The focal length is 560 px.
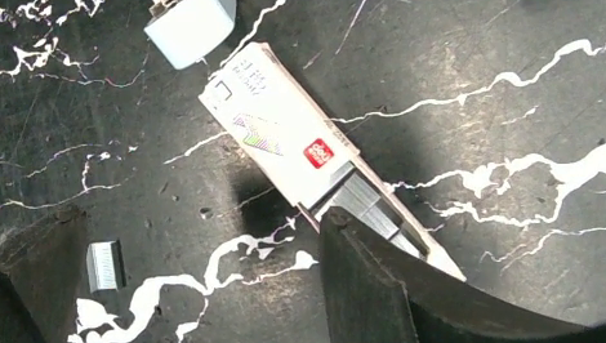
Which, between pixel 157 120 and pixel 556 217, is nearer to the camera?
pixel 556 217

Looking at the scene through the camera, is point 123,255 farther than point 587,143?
Yes

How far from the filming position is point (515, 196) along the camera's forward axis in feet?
0.670

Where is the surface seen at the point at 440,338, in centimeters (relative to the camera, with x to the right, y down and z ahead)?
(1.6, 2.0, 6.9)

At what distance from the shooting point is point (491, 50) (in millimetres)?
202

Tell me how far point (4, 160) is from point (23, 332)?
166 mm

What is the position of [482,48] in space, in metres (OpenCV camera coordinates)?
(0.062, -0.043, 0.203)

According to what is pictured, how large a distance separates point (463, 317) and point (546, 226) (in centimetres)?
14.1

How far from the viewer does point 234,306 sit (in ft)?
0.734

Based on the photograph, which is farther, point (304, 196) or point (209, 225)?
point (209, 225)

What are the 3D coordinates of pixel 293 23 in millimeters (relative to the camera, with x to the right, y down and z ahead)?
(-4, -56, 212)

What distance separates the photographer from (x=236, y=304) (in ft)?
0.733

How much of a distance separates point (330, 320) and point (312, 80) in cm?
10.5

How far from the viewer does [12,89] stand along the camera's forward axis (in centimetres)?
23.4

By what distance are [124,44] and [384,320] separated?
0.177m

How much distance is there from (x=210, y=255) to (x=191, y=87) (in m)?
0.068

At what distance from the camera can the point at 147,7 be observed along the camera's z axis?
22.1cm

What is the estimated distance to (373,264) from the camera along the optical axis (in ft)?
0.332

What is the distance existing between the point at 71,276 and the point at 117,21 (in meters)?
0.131

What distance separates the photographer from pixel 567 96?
19.9cm

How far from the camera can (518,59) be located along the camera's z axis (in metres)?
0.201
